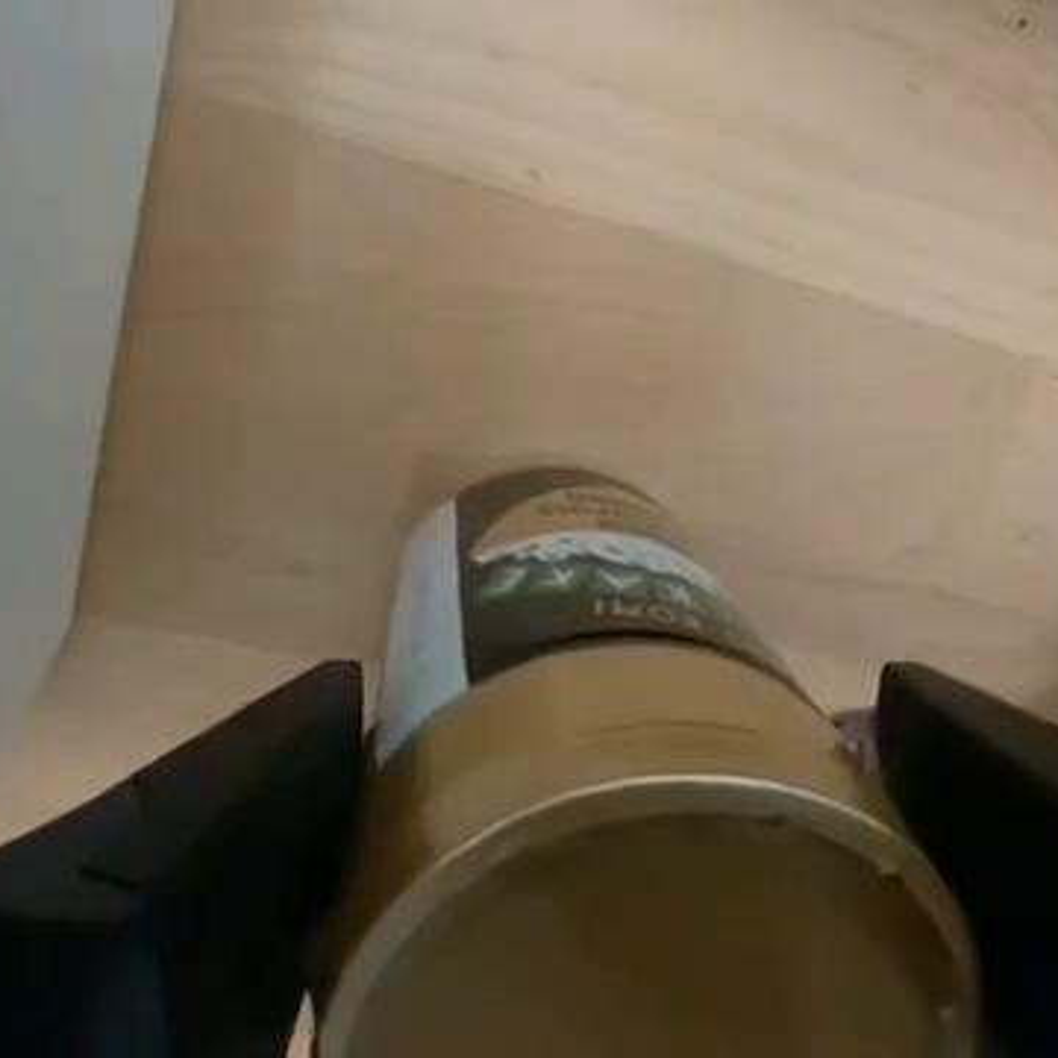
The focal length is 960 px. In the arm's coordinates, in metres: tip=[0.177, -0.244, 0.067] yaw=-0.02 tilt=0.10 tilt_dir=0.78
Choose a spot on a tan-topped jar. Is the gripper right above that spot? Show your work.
Tan-topped jar: at (615, 768)
Spot straight below the gripper: (629, 695)
Error right in the image ≈ -0.007 m
Error up in the image ≈ 0.012 m (measured parallel to the ground, though from here the point appears below the landing spot)
Image right, in the arm's axes = (cos(yaw), sin(yaw)) = (cos(-0.02), sin(-0.02)) = (1.000, -0.020)
Image up, in the arm's axes = (-sin(yaw), cos(yaw)) = (0.020, 1.000)
Move = error right * image right + error up * image up = -0.007 * (1.000, -0.020) + 0.012 * (0.020, 1.000) = (-0.007, 0.012) m
Goal = tip + move = (0.177, -0.244) + (-0.007, 0.012) = (0.170, -0.232) m
Distance to move = sqrt((-0.007)^2 + 0.012^2) = 0.014 m
Lined up (within 0.02 m)? 0.014 < 0.02, so yes
